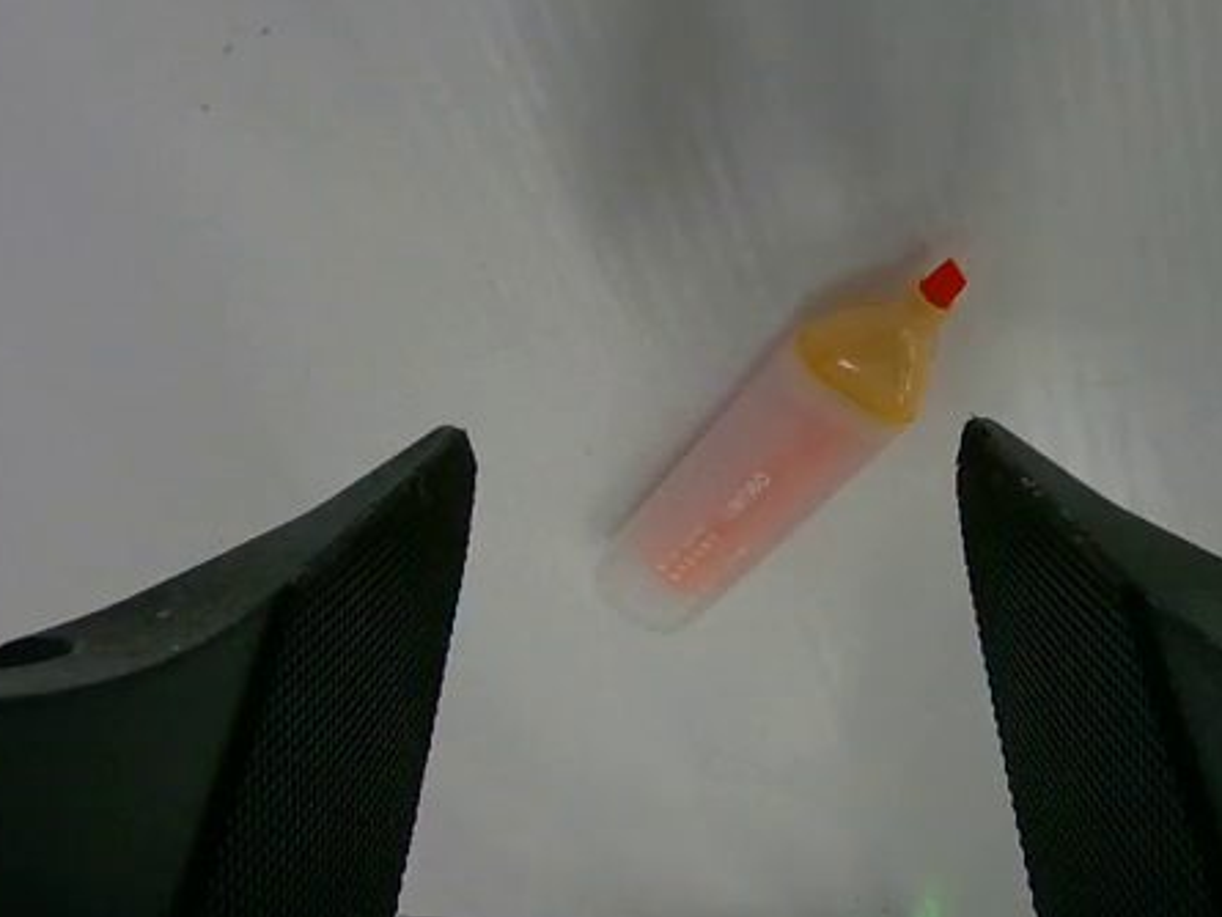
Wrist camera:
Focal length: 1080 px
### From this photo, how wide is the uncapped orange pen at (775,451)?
1.0 inches.

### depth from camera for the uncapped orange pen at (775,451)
7.5 inches.

